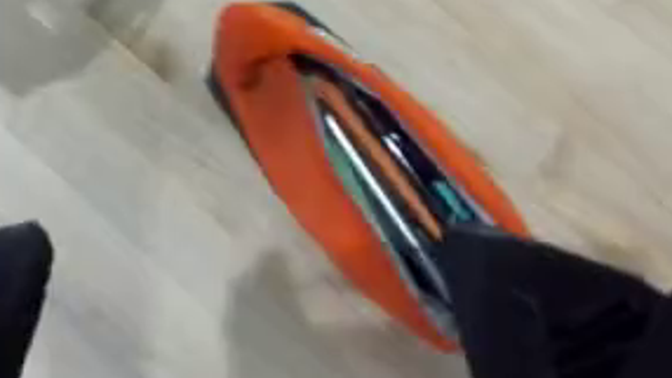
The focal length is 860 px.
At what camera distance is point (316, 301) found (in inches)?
21.01

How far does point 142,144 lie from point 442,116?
0.19 m

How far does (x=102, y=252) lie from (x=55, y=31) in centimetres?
14.9

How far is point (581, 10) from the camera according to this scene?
1.784 feet

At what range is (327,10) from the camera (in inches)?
21.49

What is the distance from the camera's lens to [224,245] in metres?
0.54

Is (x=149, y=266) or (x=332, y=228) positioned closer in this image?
(x=332, y=228)

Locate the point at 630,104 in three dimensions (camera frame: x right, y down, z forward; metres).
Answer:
(0.175, -0.051, 0.539)

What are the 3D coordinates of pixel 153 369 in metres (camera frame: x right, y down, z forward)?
(-0.115, 0.114, 0.532)

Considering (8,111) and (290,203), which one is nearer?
(290,203)

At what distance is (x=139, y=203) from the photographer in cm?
53.9

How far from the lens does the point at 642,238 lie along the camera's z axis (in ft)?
1.75

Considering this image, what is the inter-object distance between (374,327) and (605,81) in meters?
0.20

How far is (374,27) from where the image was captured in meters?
0.54

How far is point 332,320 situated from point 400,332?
0.04 metres

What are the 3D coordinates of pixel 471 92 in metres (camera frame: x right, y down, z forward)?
(0.082, -0.059, 0.541)

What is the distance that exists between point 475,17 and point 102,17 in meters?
0.24

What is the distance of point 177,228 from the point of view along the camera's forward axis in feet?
1.76

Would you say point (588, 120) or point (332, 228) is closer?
point (332, 228)

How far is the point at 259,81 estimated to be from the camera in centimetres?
48.1

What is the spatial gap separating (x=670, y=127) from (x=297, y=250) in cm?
23.5
